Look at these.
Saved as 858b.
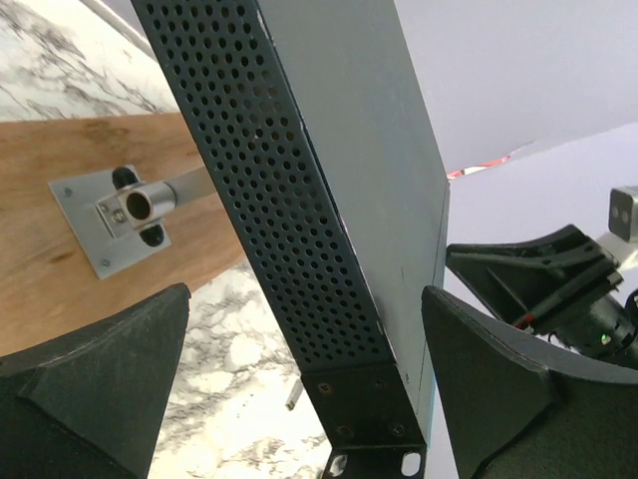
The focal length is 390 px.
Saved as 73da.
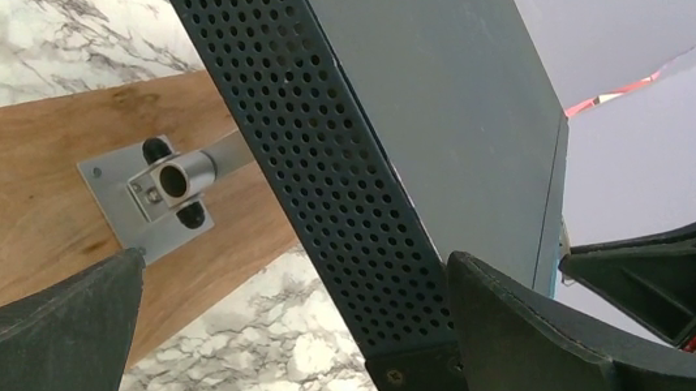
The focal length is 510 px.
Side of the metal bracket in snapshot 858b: left.
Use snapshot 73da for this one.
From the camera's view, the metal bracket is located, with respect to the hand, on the left.
